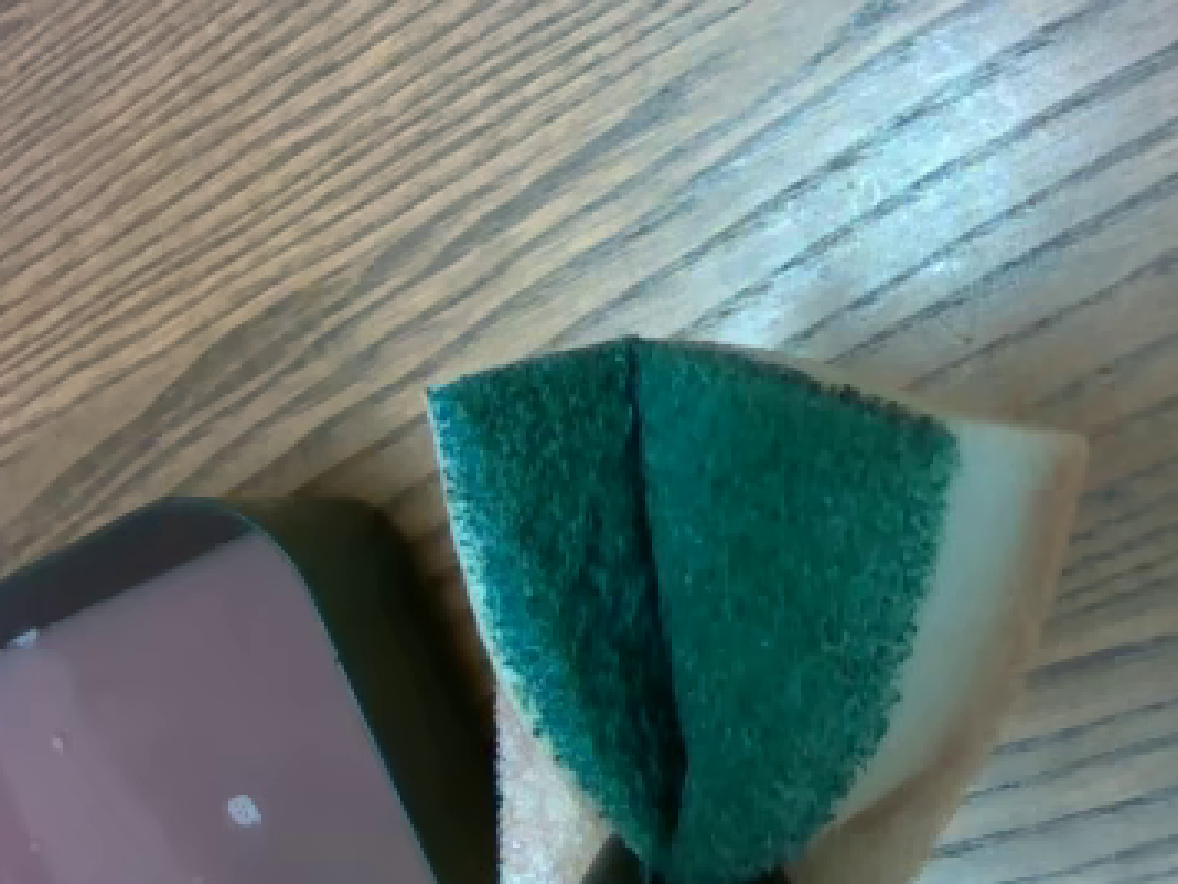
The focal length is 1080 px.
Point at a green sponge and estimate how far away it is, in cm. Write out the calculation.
Pixel: (696, 498)
Endpoints: (676, 344), (780, 864)
Size in the image = sqrt((780 - 676)**2 + (864 - 344)**2) = 530 px
Physical size ~ 4.2 cm
Distance = focal length * physical size / size in the image = 1080 * 4.2 / 530 = 8.6 cm
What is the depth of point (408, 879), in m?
0.234
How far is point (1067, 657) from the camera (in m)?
0.189
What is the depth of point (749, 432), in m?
0.088
